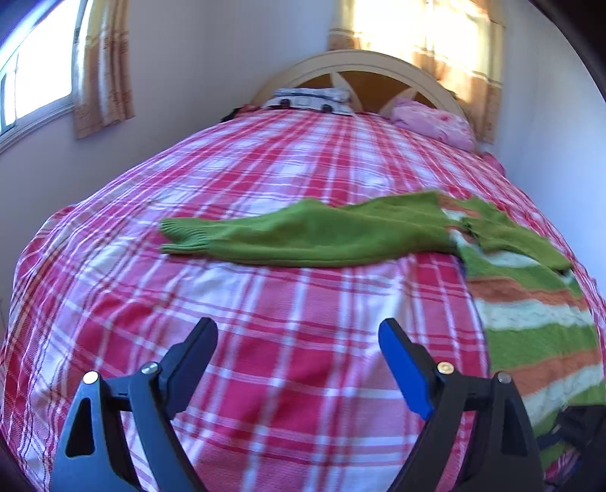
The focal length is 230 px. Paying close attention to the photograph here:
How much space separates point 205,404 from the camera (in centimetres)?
13.4

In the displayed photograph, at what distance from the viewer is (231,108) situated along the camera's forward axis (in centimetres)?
165.1

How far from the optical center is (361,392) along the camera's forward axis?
143mm

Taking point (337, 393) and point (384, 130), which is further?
point (384, 130)

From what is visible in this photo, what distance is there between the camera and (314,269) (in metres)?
0.235

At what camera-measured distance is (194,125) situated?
1.588m

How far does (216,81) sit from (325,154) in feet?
5.962

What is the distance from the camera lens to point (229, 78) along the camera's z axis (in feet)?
4.897

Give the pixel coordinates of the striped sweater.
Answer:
(530, 298)

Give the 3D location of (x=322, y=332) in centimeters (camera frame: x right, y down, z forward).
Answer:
(2.2, 6.1, 18.1)

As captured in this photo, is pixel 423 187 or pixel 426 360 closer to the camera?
pixel 426 360

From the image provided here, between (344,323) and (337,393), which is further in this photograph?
(344,323)

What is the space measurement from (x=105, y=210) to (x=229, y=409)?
0.394 m

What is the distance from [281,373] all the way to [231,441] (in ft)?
0.214

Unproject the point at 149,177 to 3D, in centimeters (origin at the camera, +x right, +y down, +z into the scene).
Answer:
(-31.9, -17.4, 40.7)

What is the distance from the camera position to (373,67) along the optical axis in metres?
1.214

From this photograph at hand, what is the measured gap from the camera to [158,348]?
160 millimetres

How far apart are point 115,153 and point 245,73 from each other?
1.241 metres
